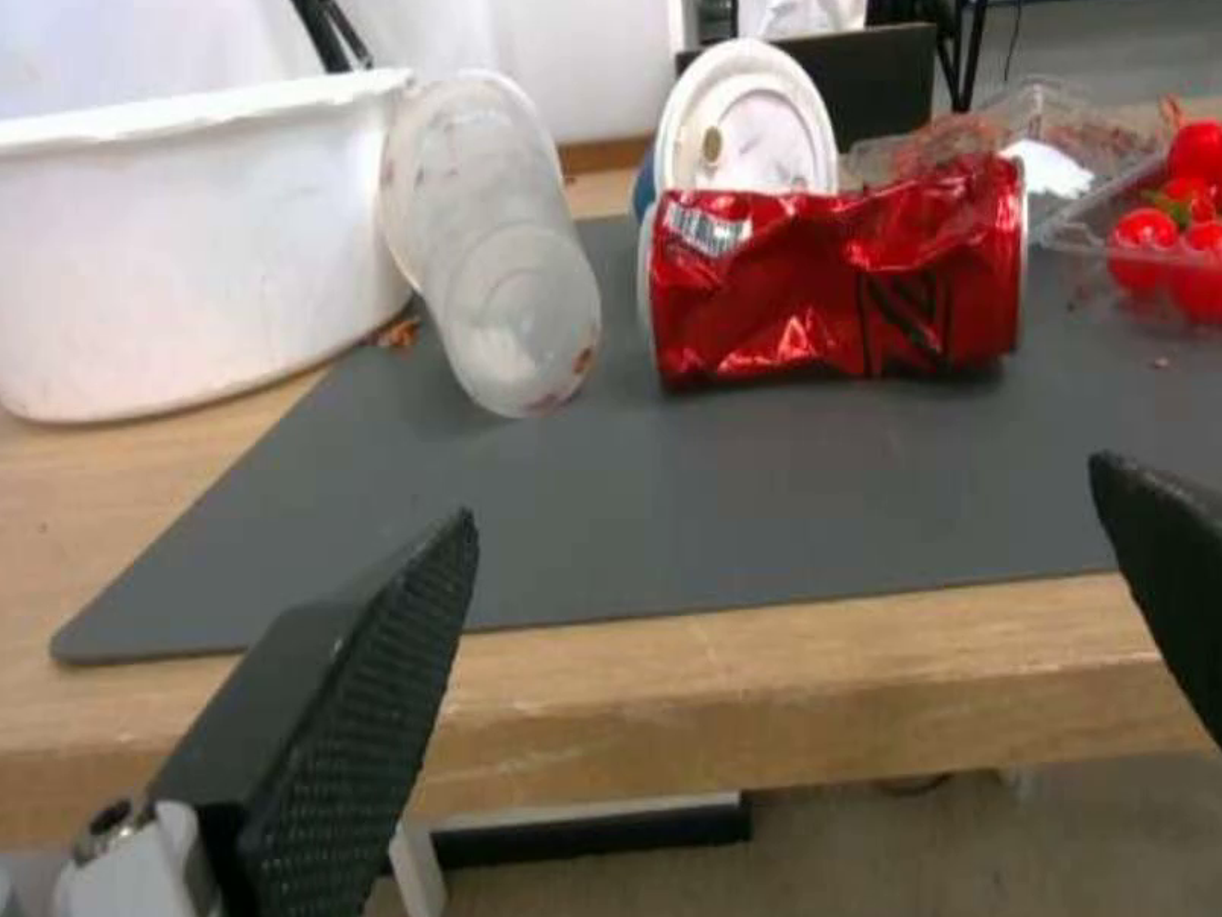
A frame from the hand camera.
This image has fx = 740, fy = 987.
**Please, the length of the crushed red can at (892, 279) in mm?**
130 mm.

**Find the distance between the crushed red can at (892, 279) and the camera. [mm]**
259 mm.

